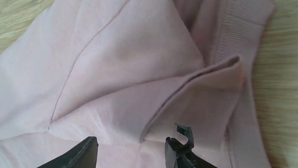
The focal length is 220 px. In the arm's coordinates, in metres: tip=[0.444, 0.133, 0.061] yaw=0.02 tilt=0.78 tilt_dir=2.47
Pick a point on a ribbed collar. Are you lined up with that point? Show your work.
Ribbed collar: pixel (236, 42)
Where the gripper would land if lowered straight down: (140, 136)
Offset right in the picture ≈ 0.045 m
Offset up in the picture ≈ 0.064 m
Picture right, in the arm's axes = (cos(yaw), sin(yaw)) = (cos(0.02), sin(0.02)) = (1.000, 0.020)
Picture up, in the arm's axes = (-sin(yaw), cos(yaw)) = (-0.020, 1.000)
Move = offset right · picture right + offset up · picture up = 0.045 · (1.000, 0.020) + 0.064 · (-0.020, 1.000) = (0.044, 0.065) m
Target = tip + move = (0.444, 0.133) + (0.044, 0.065) = (0.488, 0.198) m
Distance to move = √(0.044² + 0.065²) = 0.078 m
Lined up (within 0.02 m)? 0.078 ≥ 0.02, so no
